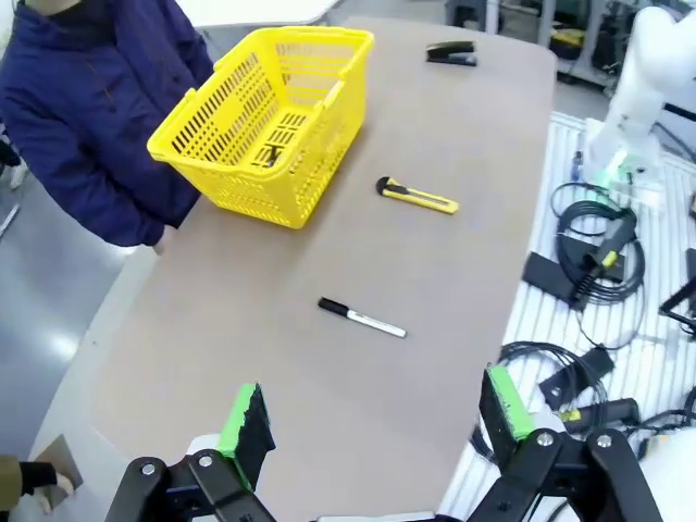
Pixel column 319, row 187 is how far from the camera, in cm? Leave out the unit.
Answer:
64.3
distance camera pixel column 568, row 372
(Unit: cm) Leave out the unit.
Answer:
59.6
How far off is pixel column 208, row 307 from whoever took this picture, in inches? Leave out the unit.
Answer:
24.1
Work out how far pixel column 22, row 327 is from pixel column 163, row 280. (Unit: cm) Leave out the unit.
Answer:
197.8
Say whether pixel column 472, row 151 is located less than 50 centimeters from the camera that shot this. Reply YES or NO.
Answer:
NO
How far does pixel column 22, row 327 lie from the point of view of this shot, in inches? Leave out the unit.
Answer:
69.1
